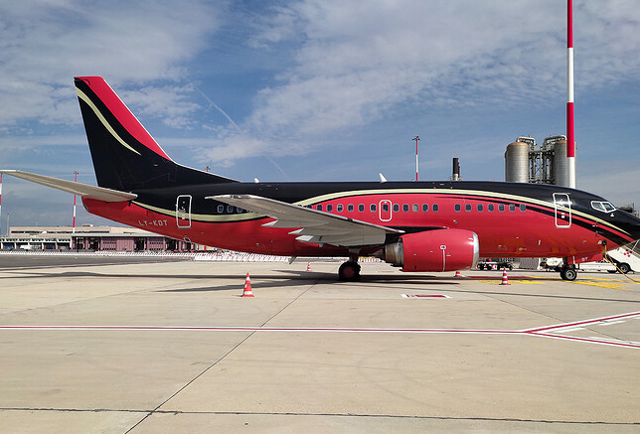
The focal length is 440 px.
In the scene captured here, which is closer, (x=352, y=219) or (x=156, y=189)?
(x=352, y=219)

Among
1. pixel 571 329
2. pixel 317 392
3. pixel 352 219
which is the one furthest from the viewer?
pixel 352 219

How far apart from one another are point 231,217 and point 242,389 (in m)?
14.3

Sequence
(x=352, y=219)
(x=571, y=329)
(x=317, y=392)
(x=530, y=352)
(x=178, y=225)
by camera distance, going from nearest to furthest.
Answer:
(x=317, y=392) < (x=530, y=352) < (x=571, y=329) < (x=352, y=219) < (x=178, y=225)

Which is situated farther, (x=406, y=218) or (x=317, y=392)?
(x=406, y=218)

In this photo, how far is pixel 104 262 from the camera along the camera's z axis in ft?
121

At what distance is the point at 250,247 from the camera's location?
1851 centimetres

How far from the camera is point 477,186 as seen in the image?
1767 cm

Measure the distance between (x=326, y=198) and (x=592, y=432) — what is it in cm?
1496

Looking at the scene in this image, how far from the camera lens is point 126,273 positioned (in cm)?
2293

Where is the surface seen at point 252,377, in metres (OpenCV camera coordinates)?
(-0.73, 1.76, 4.77)

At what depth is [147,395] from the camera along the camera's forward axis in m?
4.17

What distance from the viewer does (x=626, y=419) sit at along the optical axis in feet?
11.8

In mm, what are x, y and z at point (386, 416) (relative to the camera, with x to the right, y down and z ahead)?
(560, 1693, 3670)

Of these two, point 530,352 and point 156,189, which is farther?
point 156,189

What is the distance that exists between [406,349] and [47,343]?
5.24 m

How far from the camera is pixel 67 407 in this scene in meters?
3.85

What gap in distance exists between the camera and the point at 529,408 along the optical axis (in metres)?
3.86

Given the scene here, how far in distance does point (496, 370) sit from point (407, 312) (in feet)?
14.5

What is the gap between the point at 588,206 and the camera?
675 inches

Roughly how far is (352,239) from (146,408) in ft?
42.9

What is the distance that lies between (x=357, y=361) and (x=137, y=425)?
9.29 feet

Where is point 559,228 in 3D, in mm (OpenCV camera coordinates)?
(9354, 473, 16977)
